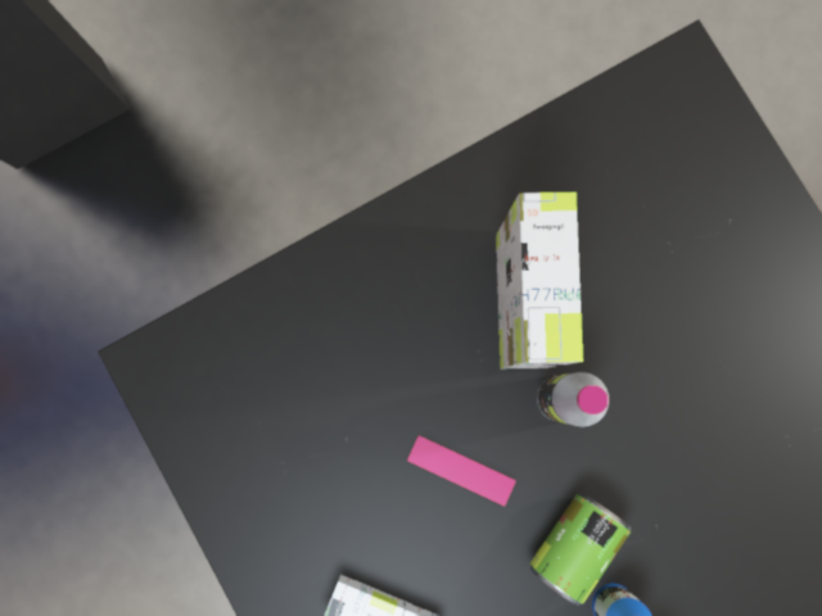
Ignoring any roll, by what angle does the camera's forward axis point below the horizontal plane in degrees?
84°
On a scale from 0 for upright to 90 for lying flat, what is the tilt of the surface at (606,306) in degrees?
90°
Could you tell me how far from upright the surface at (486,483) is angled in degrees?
90°
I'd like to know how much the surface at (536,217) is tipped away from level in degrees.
0°
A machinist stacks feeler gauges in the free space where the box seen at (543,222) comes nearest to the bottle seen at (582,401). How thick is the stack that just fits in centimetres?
1.3 centimeters
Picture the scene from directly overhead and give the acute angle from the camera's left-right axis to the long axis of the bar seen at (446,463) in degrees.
25°
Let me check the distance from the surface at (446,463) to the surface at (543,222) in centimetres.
34.9 centimeters
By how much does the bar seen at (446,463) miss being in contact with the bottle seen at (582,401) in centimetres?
8.7 centimeters
